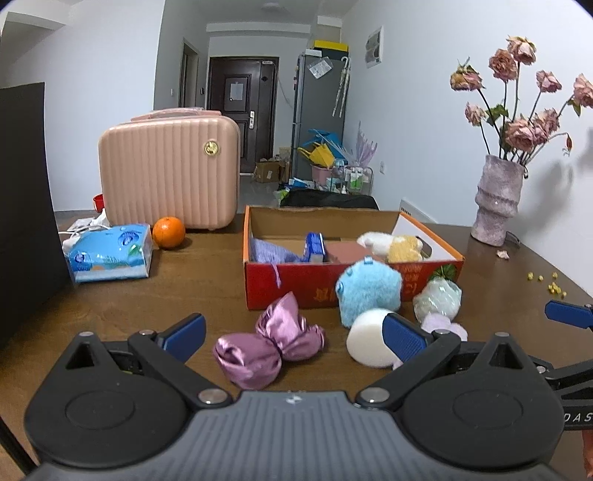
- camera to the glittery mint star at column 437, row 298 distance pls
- The distance from the camera to the glittery mint star at column 437, row 298 comes out to 31.5 centimetres.
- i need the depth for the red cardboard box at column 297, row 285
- The scene depth at the red cardboard box at column 297, row 285 is 33.8 centimetres.
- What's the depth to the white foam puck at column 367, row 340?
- From where the picture was taken, the white foam puck at column 367, row 340 is about 26.1 centimetres away.
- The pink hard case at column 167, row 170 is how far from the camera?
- The camera sees the pink hard case at column 167, row 170 at a depth of 48.7 centimetres.
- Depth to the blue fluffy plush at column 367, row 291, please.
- Measured from the camera, the blue fluffy plush at column 367, row 291 is 30.8 centimetres away.
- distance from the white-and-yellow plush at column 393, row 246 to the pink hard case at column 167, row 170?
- Measured in 3D, the distance from the white-and-yellow plush at column 393, row 246 to the pink hard case at column 167, row 170 is 44.3 centimetres.
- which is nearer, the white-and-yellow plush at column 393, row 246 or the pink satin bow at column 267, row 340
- Depth-wise, of the white-and-yellow plush at column 393, row 246 and the pink satin bow at column 267, row 340, the nearer is the pink satin bow.
